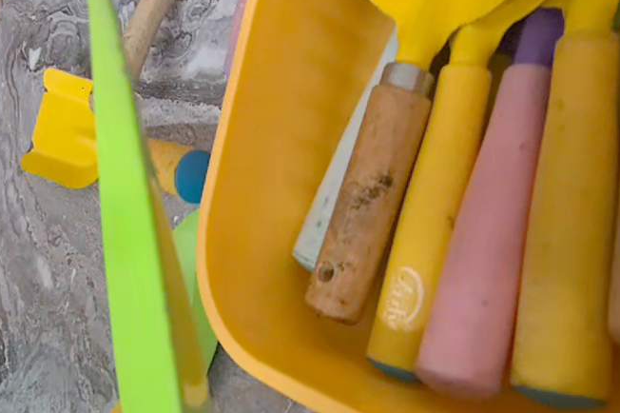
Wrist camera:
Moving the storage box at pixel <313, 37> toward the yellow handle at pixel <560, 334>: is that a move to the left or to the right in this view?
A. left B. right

B

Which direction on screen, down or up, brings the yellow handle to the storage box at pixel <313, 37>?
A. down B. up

B

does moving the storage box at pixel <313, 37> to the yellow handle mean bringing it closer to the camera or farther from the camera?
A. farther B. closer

B

